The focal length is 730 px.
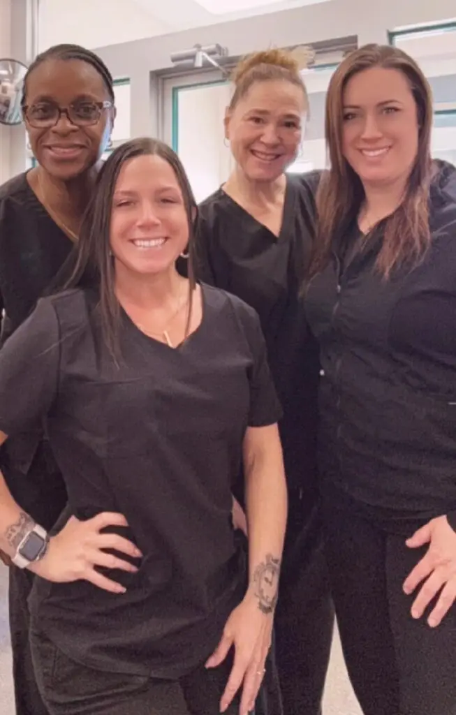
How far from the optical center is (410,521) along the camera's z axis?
1.21m

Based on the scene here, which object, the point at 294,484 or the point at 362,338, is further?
the point at 294,484

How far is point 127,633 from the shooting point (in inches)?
43.0

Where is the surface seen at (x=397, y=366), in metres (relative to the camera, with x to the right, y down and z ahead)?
(0.28, 0.02, 1.21)

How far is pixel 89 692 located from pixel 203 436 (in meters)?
0.42

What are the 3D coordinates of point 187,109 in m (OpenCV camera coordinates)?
(-0.20, -1.24, 3.63)

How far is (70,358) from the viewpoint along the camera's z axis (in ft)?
3.55

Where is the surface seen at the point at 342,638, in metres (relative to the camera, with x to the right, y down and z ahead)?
(0.22, 0.53, 1.37)

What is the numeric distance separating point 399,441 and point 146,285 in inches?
19.3

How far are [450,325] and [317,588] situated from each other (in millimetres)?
742

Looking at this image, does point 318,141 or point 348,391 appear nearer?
point 348,391

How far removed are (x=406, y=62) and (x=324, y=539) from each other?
898 millimetres

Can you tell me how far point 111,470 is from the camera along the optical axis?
42.4 inches

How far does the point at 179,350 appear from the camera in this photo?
1.12 metres

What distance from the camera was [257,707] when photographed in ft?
4.26

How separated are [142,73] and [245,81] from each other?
1975 mm

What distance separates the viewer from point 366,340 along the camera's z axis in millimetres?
1234

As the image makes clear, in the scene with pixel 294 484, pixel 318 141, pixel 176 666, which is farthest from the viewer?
pixel 318 141

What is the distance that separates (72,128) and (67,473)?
2.33 feet

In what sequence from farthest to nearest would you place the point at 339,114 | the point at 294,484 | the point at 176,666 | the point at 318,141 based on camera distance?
1. the point at 318,141
2. the point at 294,484
3. the point at 339,114
4. the point at 176,666

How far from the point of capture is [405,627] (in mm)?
1211

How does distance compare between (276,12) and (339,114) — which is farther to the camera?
(276,12)

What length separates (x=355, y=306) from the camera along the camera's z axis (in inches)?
49.2
